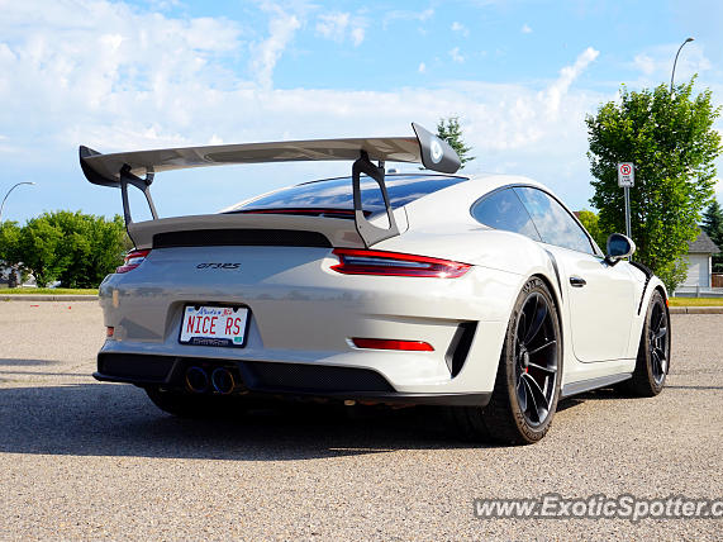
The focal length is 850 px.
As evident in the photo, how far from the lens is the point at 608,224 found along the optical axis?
35.4 meters

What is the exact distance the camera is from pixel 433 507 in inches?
116

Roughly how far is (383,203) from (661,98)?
32185mm

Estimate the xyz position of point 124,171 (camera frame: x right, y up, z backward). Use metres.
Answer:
(-1.20, 0.50, -4.29)

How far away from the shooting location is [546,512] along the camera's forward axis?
9.59 ft

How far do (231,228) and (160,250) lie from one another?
0.45 m

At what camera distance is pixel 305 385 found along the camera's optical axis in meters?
3.62

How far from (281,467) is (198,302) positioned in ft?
2.75

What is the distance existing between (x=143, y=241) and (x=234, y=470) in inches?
52.0

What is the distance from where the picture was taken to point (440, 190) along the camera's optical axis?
433 cm

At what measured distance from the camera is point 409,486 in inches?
127

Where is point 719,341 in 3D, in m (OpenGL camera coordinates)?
(4.74, -0.93, -11.11)

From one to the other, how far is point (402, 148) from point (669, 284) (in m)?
34.1

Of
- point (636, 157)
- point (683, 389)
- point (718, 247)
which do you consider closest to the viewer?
point (683, 389)

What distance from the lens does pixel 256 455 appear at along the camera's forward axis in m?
3.81

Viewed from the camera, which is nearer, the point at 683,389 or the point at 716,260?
the point at 683,389

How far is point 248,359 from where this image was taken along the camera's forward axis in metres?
3.67

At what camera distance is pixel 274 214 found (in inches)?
153

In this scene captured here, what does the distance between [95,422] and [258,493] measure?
196 cm

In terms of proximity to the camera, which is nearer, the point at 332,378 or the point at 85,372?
the point at 332,378

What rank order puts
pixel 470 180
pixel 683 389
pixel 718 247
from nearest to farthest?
1. pixel 470 180
2. pixel 683 389
3. pixel 718 247

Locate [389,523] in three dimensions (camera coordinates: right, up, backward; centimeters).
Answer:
(9, -82, -274)

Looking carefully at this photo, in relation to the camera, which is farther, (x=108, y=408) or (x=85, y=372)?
(x=85, y=372)
